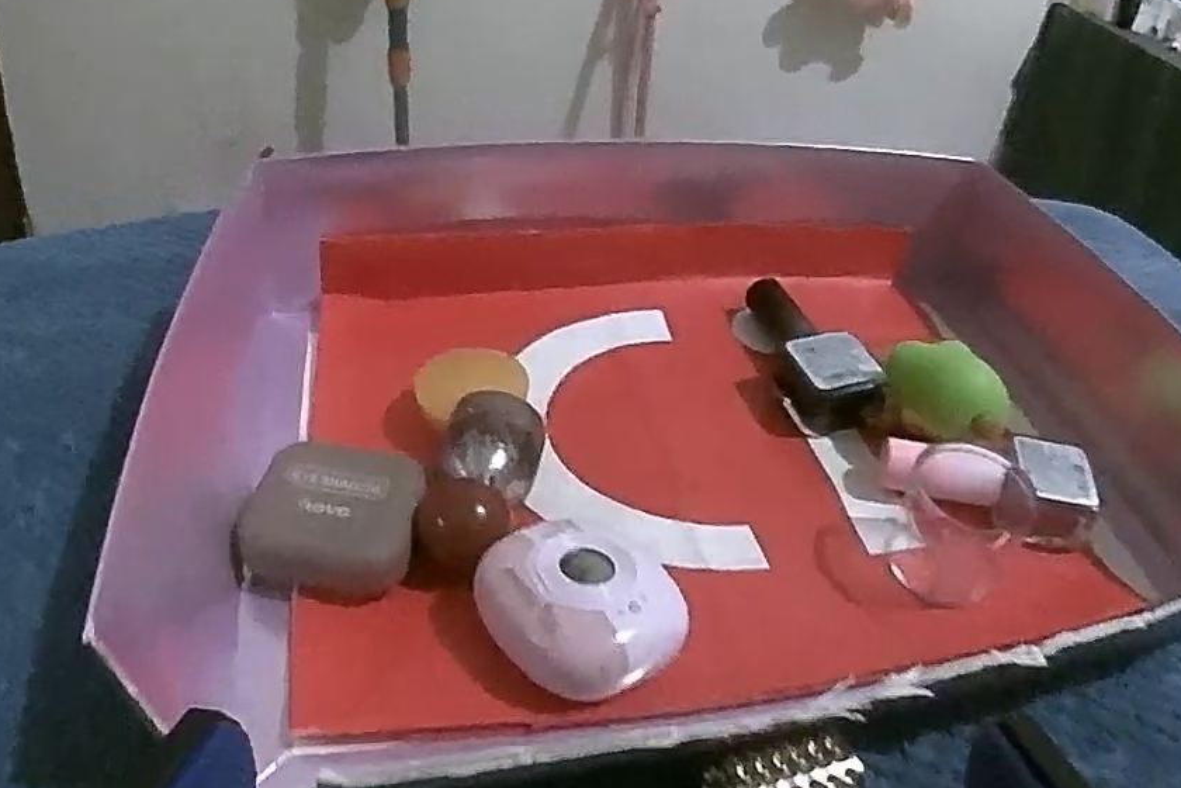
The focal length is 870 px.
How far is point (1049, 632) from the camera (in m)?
0.237
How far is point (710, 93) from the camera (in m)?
1.363
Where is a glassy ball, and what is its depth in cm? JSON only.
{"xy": [491, 446], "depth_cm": 24.8}
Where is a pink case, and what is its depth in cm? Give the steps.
Position in the image: (584, 607)
Opposite edges: (506, 655), (652, 558)
Size in the image = √((652 − 506)² + (655 − 558)²) = 175 px
Actual size ≈ 4.4 cm
Depth = focal length × actual size ÷ size in the image = 870 × 4.4 ÷ 175 = 21.9 cm
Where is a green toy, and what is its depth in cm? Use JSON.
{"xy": [948, 387], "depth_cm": 27.2}
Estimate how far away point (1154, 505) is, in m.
0.271
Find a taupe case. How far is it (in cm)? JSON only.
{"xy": [331, 522], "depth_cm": 22.4}
